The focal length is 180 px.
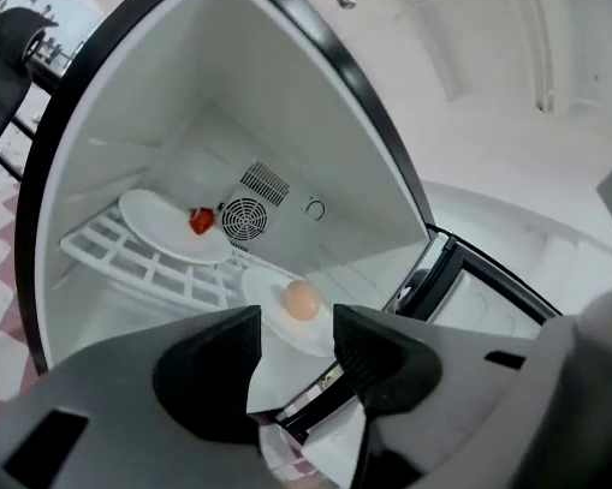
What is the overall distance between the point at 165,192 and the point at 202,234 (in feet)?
0.319

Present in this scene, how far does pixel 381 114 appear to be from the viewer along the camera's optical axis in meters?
0.112

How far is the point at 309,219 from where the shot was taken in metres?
0.377

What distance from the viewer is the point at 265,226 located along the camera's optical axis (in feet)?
1.092

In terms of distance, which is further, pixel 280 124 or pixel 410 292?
pixel 410 292

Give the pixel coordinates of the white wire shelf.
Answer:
(124, 262)

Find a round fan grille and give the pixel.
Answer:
(243, 218)

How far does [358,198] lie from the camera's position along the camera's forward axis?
259 mm

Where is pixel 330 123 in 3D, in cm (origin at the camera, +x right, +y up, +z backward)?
(2.1, 9.9, -12.8)

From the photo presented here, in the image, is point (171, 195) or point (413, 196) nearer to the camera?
point (413, 196)

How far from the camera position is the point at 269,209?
1.064 feet

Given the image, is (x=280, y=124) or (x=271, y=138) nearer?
(x=280, y=124)

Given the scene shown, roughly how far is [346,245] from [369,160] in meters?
0.211

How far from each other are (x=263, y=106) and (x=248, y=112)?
0.050 m

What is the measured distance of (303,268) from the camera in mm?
400

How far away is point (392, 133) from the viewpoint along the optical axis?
125 millimetres

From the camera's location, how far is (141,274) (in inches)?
4.54

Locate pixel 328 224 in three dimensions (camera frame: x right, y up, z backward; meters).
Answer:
(0.050, 0.044, -0.393)

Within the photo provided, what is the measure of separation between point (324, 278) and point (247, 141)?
0.931 ft
